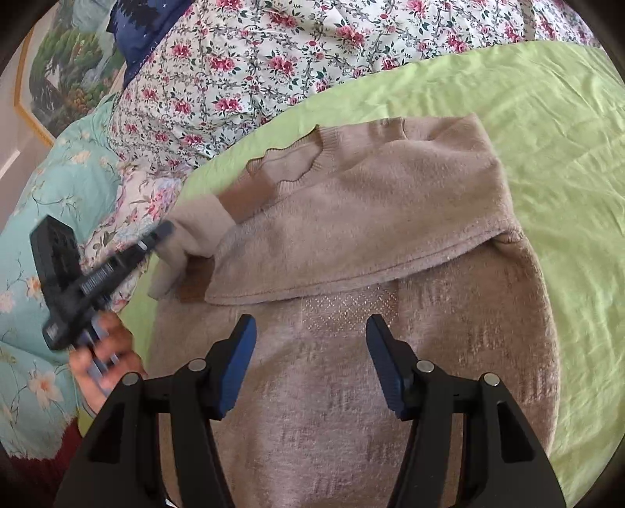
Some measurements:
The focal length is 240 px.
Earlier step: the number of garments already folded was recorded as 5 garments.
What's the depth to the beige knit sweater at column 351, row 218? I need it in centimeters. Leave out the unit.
21.4
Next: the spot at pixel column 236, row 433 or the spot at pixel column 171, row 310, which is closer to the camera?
spot at pixel column 236, row 433
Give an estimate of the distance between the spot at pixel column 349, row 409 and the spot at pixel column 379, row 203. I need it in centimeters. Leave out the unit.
17.0
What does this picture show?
It shows a sweater being folded on a bed, seen from a gripper's camera, with a second gripper held by hand at the left.
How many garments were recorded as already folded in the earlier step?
5 garments
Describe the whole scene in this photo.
A partly folded beige-brown garment lies on a light green sheet, with floral fabrics behind it. Two black gripper fingers with blue tips reach in from the bottom of the view. On the left, a person's hand holds a dark handheld gripper device near one sleeve.
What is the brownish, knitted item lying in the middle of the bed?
It is a knit sweater.
